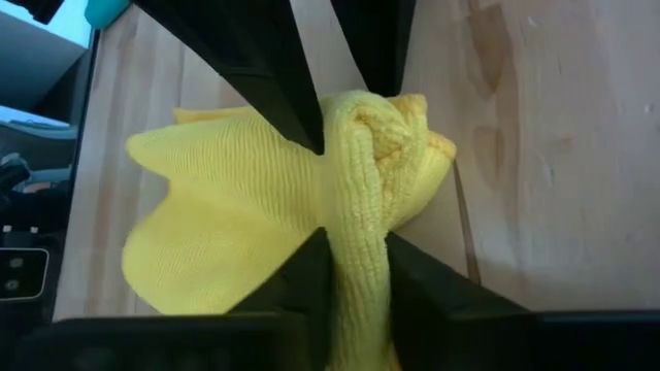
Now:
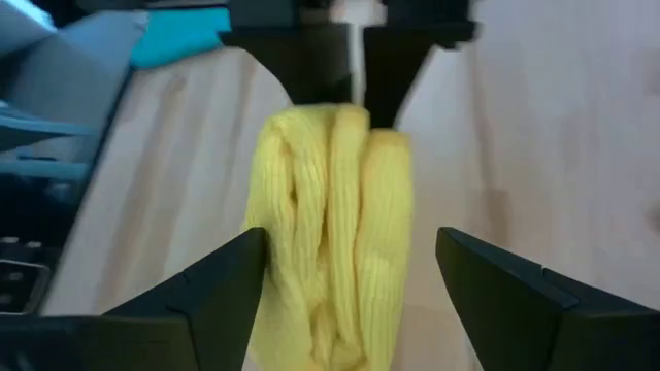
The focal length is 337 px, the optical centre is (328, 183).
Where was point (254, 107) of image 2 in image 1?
hidden
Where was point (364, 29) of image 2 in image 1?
moved
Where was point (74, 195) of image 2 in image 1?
[67, 176]
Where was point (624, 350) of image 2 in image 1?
on the gripper
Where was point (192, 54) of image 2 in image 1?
out of view
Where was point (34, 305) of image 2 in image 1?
[44, 289]
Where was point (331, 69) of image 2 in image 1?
moved
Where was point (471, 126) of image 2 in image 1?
out of view
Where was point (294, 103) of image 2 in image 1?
moved
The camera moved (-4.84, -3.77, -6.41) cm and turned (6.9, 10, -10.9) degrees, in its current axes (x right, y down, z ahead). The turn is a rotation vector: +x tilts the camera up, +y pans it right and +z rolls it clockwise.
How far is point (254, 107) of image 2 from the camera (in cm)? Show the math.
Match in image 1: hidden, so can't triangulate
Depth by eye ≈ 29.2 cm
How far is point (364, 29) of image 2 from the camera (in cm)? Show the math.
Match in image 1: it moved, so can't triangulate
Depth by eye ≈ 9.0 cm
